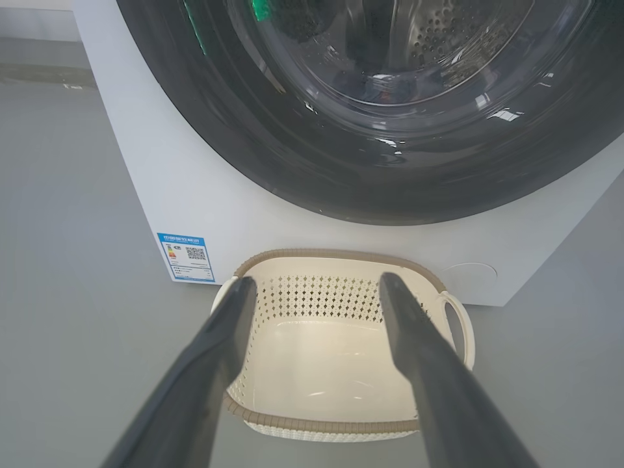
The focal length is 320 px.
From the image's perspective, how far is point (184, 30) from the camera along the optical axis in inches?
9.66

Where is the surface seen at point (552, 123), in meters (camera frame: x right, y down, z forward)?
(0.216, -0.099, 0.272)

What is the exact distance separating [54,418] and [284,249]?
0.34 meters

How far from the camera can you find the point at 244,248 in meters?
0.45

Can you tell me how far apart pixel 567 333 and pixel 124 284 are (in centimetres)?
73.5

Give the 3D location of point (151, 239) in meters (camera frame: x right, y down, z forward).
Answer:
(-0.290, 0.010, 0.591)

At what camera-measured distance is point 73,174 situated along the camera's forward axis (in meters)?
0.70

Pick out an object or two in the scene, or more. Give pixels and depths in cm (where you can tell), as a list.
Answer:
- washing machine (171, 194): 39.3 cm
- door (366, 188): 32.8 cm
- round cap (469, 276): 46.9 cm
- bulging glass window (392, 58)

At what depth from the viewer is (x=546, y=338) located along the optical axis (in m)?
0.51

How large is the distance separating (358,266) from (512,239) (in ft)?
0.68

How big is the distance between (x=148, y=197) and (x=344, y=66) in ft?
0.91

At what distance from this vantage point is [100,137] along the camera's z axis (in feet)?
2.56

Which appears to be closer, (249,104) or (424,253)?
(249,104)

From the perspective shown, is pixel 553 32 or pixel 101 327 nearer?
pixel 553 32

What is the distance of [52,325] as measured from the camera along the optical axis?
0.47 metres

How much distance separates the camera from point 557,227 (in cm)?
39.3

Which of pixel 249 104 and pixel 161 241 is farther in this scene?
pixel 161 241

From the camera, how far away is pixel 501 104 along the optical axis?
0.969 feet
